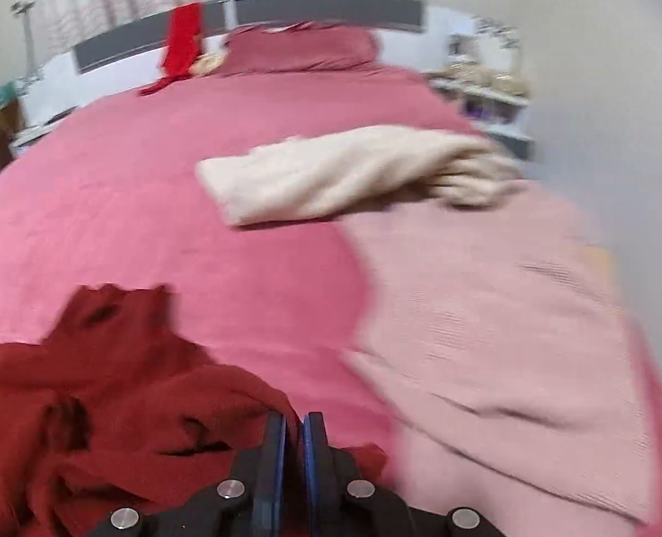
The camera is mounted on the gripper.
Q: Looking at this photo, is the pink pillow at 301,48 farther from the camera than the pale pink sweater at 496,342?
A: Yes.
Q: Looking at this photo, is point 532,429 farther from the camera than point 108,322?
A: No.
Q: Looking at this photo, is the cream sweater at 345,176 farther from the camera than point 476,434?
A: Yes.
Q: Looking at this photo, is point 130,58 farther from the camera than point 513,369?
A: Yes.
Q: Looking at this photo, is point 100,94 farther from the camera than point 427,216?
A: Yes.
Q: Can you estimate how far the cream sweater at 345,176 is from point 532,429? I need it in centimeters. Round it.
A: 31
